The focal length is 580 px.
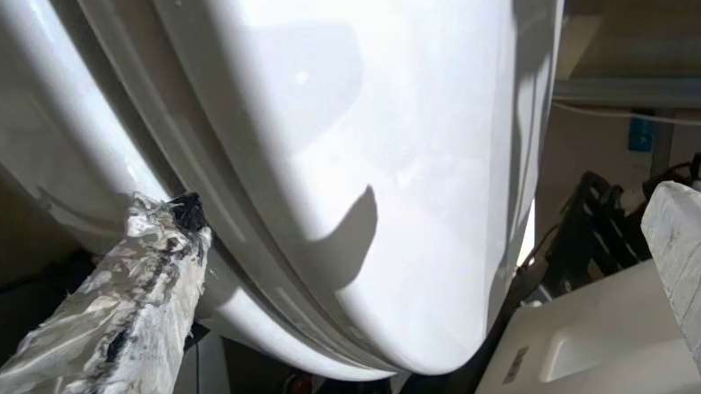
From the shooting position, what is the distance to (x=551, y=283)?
0.556m

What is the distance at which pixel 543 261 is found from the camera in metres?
0.576

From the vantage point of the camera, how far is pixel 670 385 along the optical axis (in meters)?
0.275

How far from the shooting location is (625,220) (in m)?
0.647

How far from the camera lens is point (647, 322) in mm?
362

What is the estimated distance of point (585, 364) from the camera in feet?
1.244

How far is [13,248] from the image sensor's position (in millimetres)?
537

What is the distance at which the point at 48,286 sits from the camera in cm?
55.3
